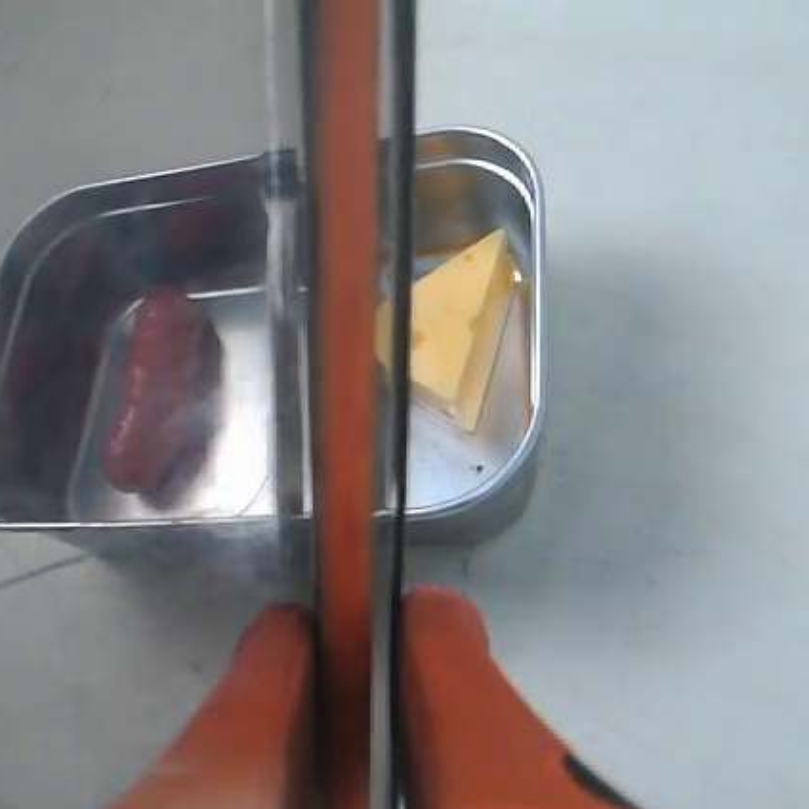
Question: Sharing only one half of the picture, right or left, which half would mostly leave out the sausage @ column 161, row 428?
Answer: right

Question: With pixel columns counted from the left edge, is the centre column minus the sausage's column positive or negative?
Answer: positive

